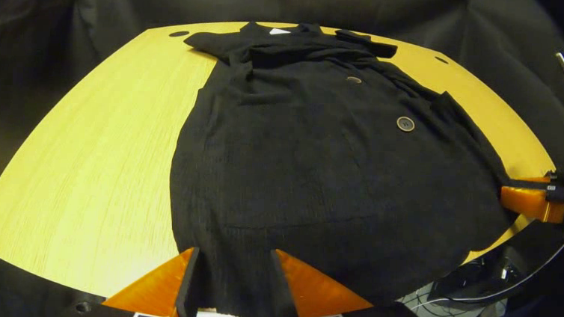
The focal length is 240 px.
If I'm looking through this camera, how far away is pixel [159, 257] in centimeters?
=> 12.4 centimetres.
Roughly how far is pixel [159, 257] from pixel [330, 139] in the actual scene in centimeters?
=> 17.0 centimetres.
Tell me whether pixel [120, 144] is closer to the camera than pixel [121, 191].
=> No.
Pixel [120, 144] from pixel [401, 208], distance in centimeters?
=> 25.5 centimetres.
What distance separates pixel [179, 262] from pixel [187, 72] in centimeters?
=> 29.8 centimetres.
